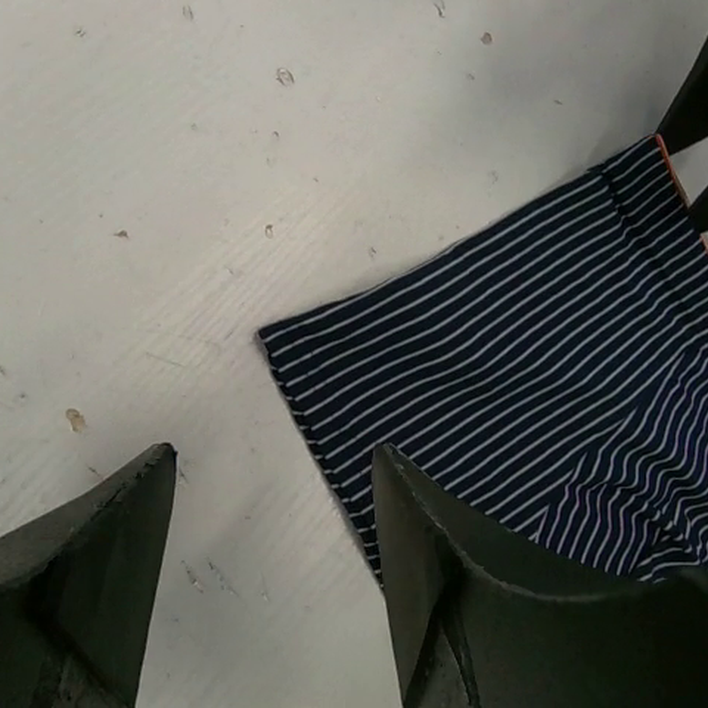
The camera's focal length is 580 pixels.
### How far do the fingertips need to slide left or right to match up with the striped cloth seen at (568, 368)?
12.8 cm right.

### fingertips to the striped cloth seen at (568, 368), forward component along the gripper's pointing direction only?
9.0 cm.

